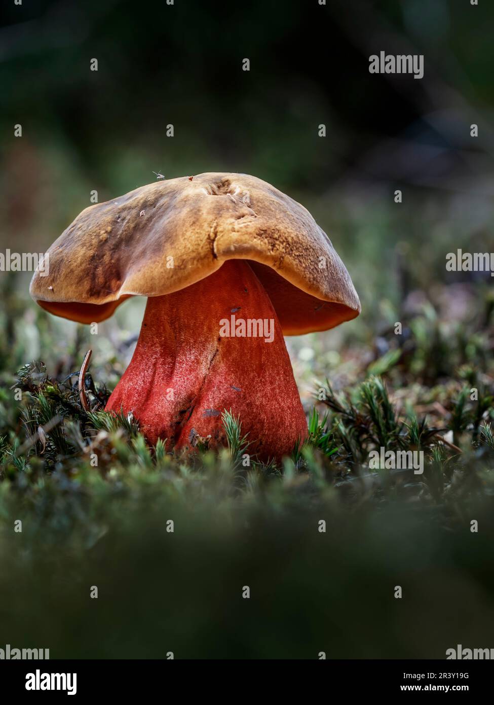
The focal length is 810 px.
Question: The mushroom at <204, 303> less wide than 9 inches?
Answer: yes

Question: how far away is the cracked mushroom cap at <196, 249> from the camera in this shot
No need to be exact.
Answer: roughly 9 inches

